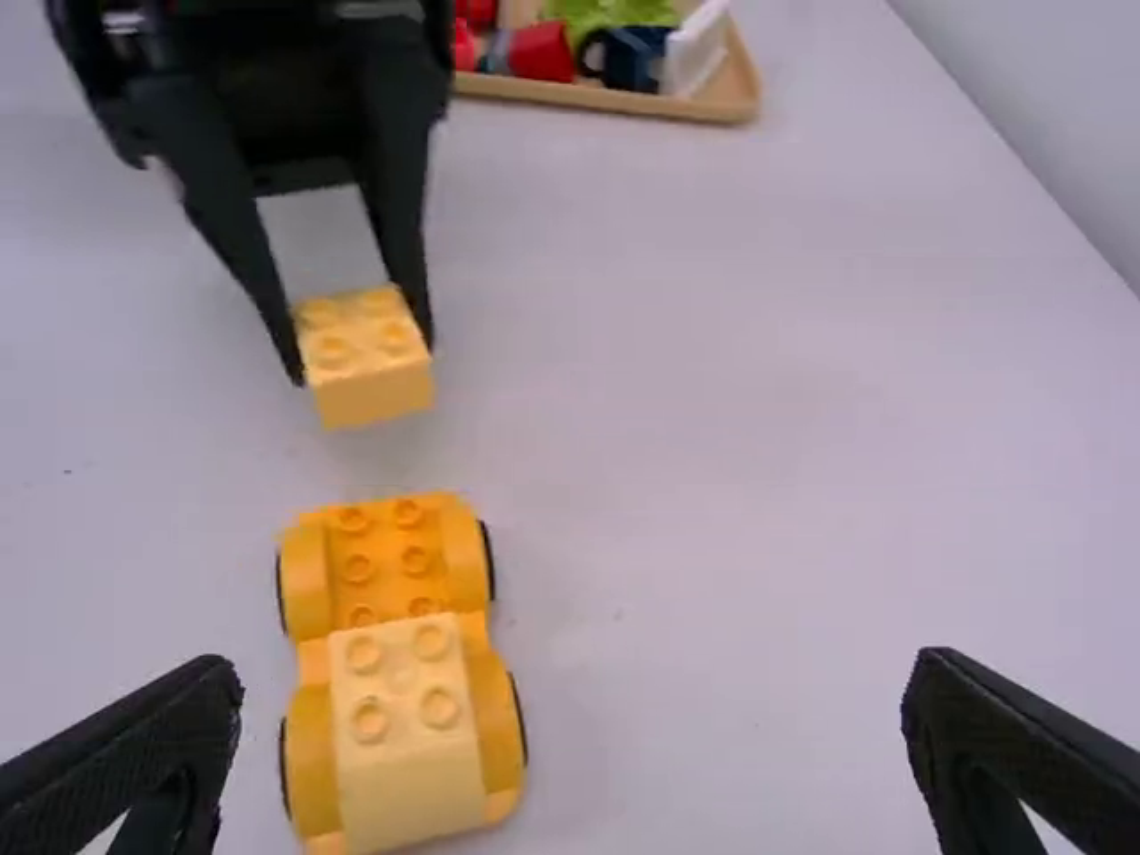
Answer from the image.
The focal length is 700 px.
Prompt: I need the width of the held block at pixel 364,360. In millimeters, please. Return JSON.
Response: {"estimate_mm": 31}

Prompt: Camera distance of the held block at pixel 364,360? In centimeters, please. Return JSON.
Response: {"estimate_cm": 18.3}

